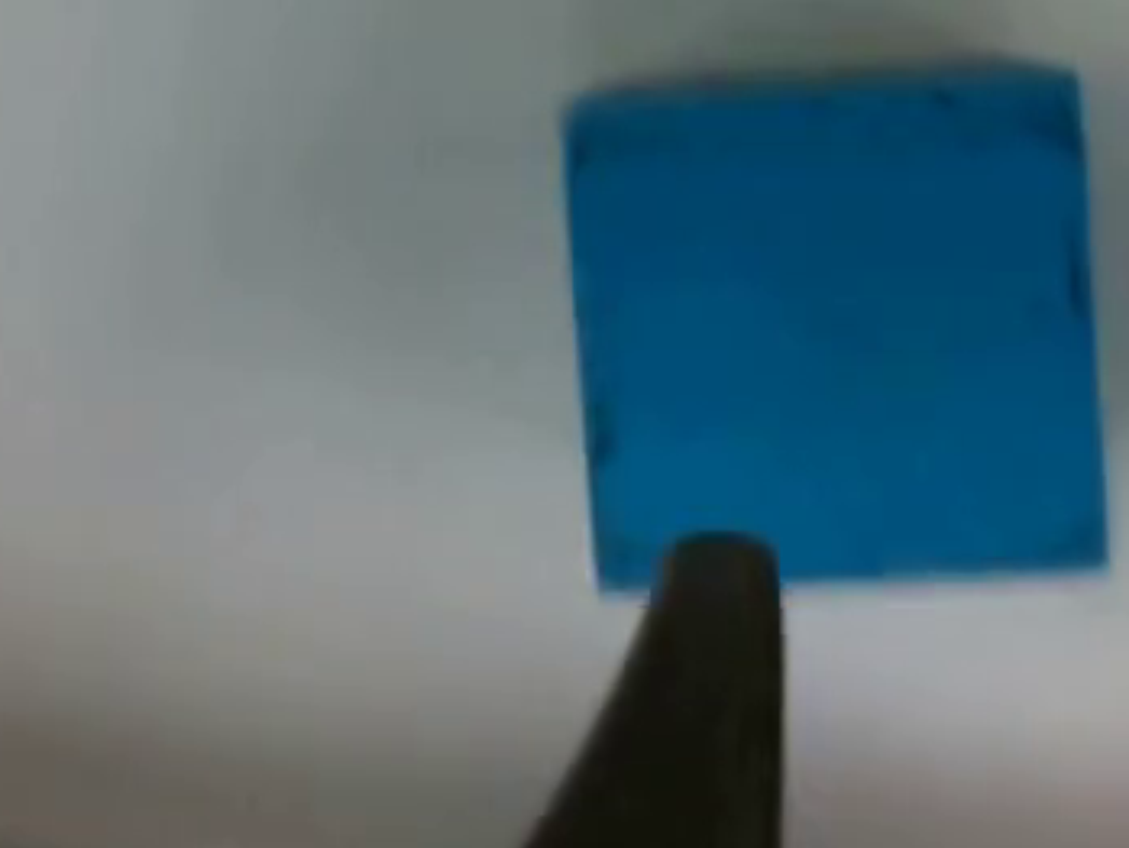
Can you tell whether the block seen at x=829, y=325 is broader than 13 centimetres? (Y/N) N.
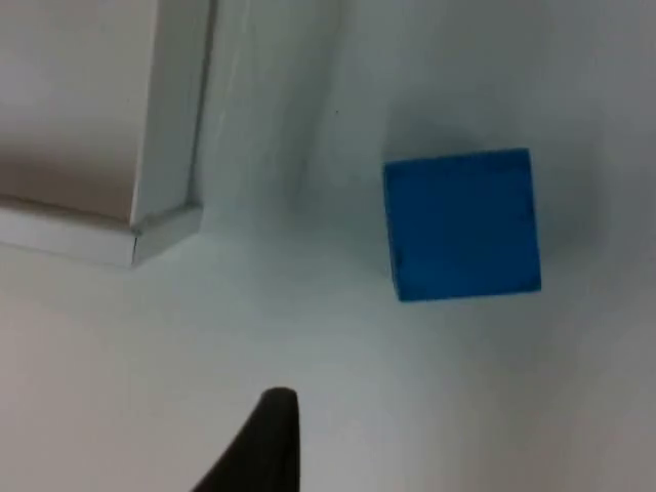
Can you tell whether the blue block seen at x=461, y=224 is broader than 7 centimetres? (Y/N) N.
